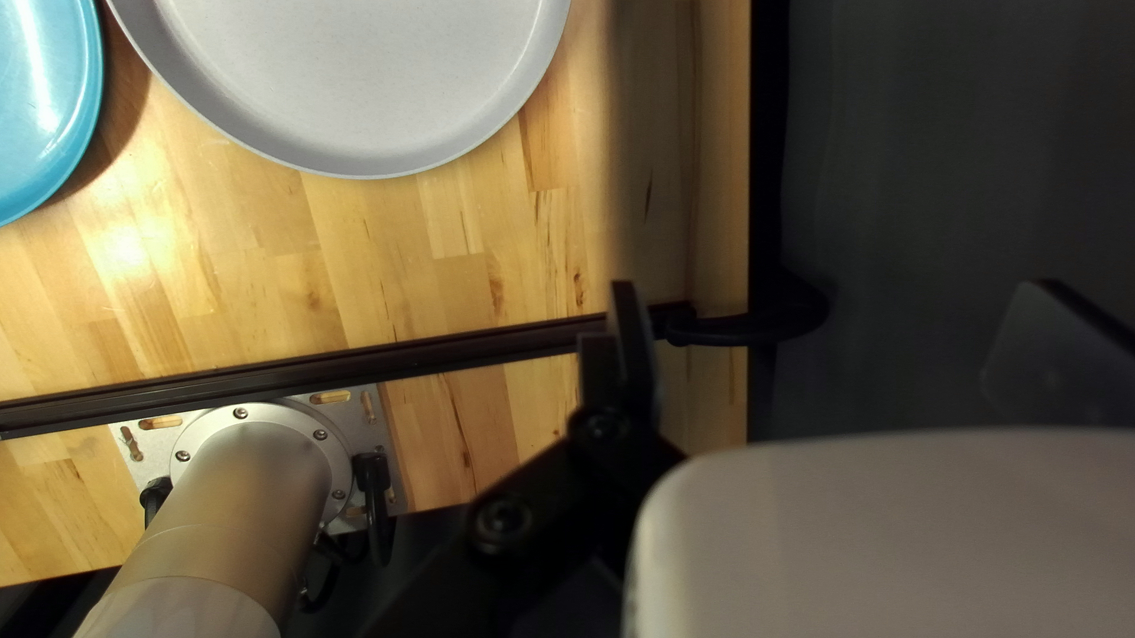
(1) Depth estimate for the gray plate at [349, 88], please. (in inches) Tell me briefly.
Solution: It's about 15 inches away.
